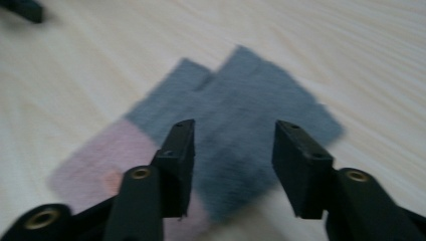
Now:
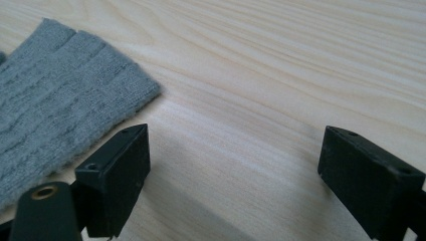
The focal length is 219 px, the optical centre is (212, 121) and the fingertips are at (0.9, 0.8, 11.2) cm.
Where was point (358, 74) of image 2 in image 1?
out of view
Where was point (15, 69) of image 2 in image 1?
[224, 89]
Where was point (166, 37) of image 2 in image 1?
[336, 78]
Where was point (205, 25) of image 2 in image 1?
[371, 72]
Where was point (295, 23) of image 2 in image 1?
out of view
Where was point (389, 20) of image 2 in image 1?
out of view
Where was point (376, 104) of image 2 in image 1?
out of view
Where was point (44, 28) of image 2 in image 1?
[240, 54]
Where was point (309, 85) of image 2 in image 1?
out of view
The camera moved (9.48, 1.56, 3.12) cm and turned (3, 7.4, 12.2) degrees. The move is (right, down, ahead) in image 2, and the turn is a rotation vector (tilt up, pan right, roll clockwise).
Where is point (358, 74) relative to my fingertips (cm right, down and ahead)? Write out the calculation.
Match in image 1: out of view, so can't triangulate
Depth by eye ~ 13.0 cm
Right of the camera = (x - centre x) * depth / focal length = (358 - 212) * 13.0 / 219 = 8.7 cm
Down from the camera = (y - centre y) * depth / focal length = (74 - 121) * 13.0 / 219 = -2.8 cm
Offset = (right, down, depth) - fingertips = (8.7, -2.8, 13.0) - (0.9, 0.8, 11.2) = (7.8, -3.6, 1.8) cm
Between the fingers? no
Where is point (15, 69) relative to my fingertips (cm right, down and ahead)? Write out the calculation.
Match in image 1: (224, 89)
Lens distortion: small
Corrected for the turn = (224, 89) rotated by (-3, -7.4, -12.2) degrees = (190, 102)
Parallax in x = 190 - 15 = 175 px
Pixels from centre = 190 - 212 = -22 px
Depth = (focal length * move right - pixels from centre * move ahead) / parallax = (219 * 9.48 - (-22) * 3.12) / 175 = (2076.12 - (-68.64)) / 175 = 2144.76 / 175 = 12.3 cm
Right of the camera = (x - centre x) * depth / focal length = (15 - 212) * 12.3 / 219 = -11.1 cm
Down from the camera = (y - centre y) * depth / focal length = (69 - 121) * 12.3 / 219 = -2.9 cm
Offset = (right, down, depth) - fingertips = (-11.1, -2.9, 12.3) - (0.9, 0.8, 11.2) = (-12.0, -3.7, 1.1) cm
Between the fingers? no
